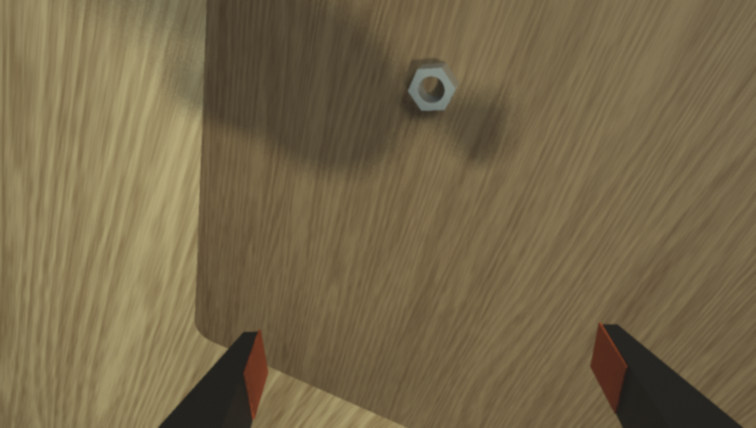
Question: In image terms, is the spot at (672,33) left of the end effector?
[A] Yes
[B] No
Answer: B

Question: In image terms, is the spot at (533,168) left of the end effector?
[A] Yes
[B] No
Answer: B

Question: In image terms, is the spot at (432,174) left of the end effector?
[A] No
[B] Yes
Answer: A

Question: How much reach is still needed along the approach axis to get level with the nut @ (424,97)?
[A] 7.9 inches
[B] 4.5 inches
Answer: B

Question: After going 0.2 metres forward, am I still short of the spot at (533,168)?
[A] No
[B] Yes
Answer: A

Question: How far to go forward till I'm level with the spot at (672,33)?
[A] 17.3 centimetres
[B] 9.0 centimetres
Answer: B

